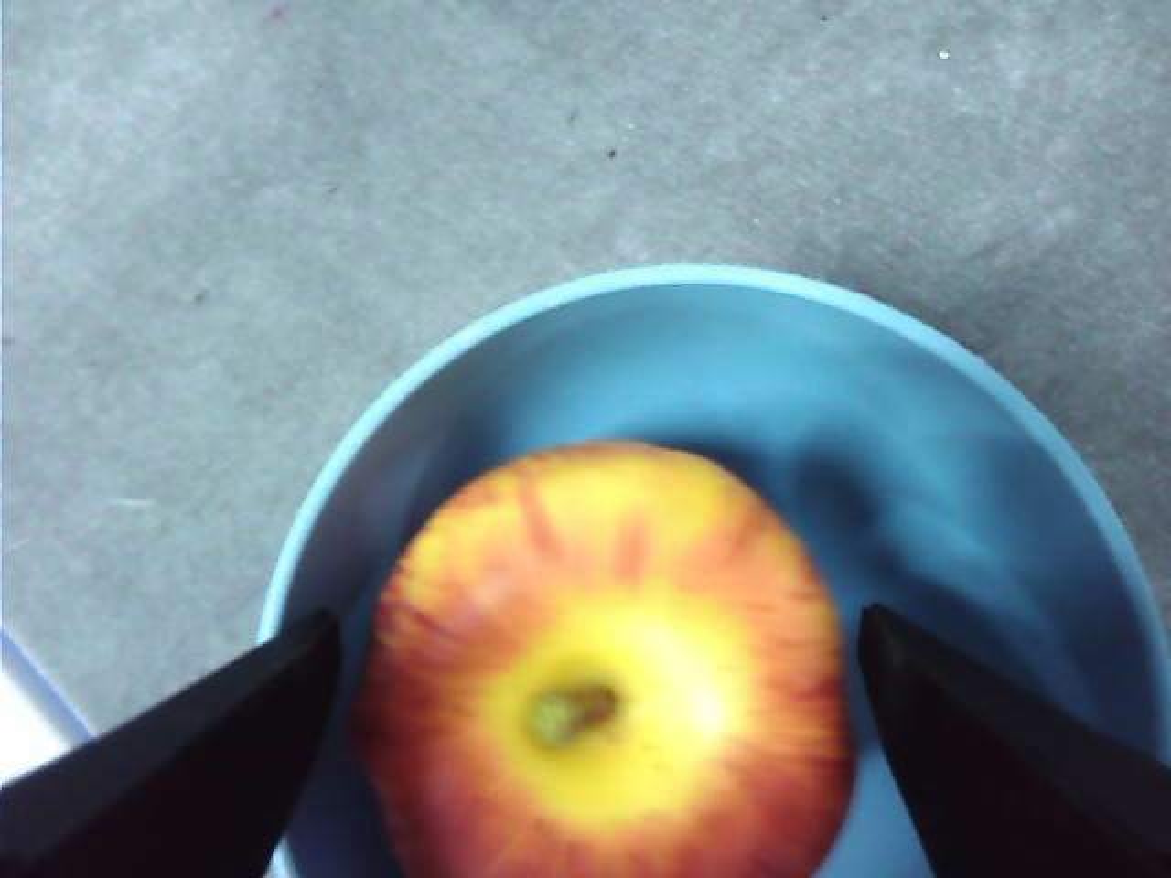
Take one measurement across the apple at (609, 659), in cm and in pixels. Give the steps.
Physical size ≈ 6.0 cm
Edges: (368, 659), (842, 659)
Size in pixels = 842 − 368 = 474 px
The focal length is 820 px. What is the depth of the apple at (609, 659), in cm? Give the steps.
Depth = focal length × physical size / size in pixels = 820 × 6.0 / 474 = 10.4 cm
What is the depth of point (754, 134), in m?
0.17
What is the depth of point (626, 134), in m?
0.18
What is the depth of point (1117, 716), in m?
0.11
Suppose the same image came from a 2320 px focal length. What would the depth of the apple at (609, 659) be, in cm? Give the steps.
Depth = focal length × physical size / size in pixels = 2320 × 6.0 / 474 = 29.4 cm
